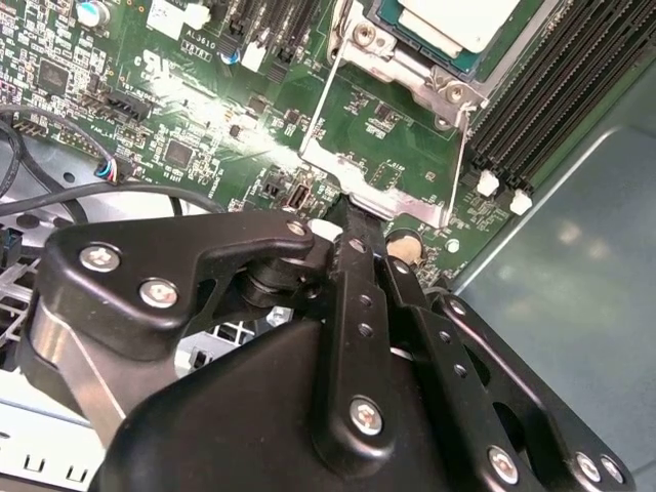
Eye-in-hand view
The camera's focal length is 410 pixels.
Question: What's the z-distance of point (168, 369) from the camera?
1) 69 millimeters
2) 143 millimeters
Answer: 1

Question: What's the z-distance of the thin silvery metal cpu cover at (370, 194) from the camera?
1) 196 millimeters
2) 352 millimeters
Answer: 1

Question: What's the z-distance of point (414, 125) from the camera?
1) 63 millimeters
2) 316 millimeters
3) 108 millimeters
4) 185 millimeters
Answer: 4

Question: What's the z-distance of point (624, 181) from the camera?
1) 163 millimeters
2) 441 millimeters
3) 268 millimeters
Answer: 1

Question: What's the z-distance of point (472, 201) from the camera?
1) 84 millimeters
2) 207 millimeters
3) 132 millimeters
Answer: 2

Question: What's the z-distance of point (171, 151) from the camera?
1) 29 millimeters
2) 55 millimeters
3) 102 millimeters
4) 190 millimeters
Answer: 4

